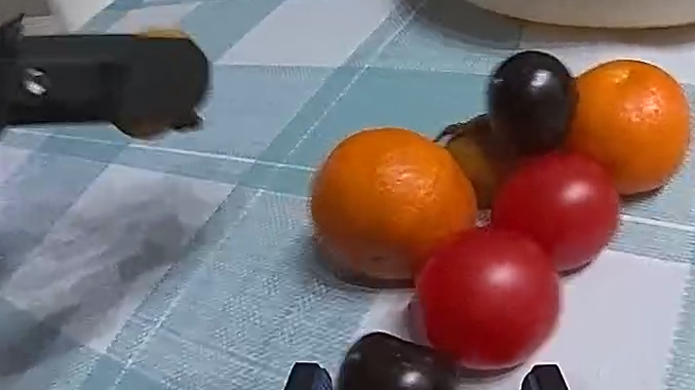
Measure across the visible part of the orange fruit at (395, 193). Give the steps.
Physical size ~ 3.9 cm
Opposite edges: (324, 254), (446, 151)
Size in pixels = sqrt((446 - 324)**2 + (254 - 151)**2) = 160 px
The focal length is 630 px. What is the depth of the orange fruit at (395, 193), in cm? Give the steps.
Depth = focal length * physical size / size in pixels = 630 * 3.9 / 160 = 15.4 cm
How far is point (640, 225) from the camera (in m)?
0.166
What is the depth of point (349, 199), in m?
0.147
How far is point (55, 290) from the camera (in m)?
0.200
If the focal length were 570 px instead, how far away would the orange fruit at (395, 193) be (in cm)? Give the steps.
Depth = focal length * physical size / size in pixels = 570 * 3.9 / 160 = 13.9 cm
